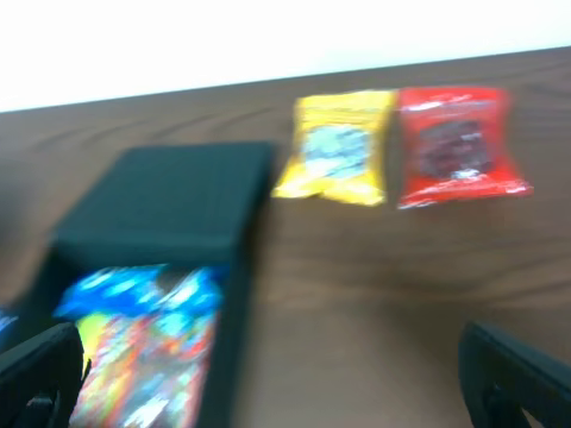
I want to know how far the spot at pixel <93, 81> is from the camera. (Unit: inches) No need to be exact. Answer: 24 in.
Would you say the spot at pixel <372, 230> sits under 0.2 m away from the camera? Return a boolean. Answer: False
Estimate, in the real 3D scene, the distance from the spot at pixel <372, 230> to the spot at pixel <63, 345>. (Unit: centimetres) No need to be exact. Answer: 36 cm.
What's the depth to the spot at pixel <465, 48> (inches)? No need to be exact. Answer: 21 in.
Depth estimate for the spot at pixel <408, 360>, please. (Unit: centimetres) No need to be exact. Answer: 34 cm.
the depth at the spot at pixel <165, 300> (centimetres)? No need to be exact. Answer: 35 cm.
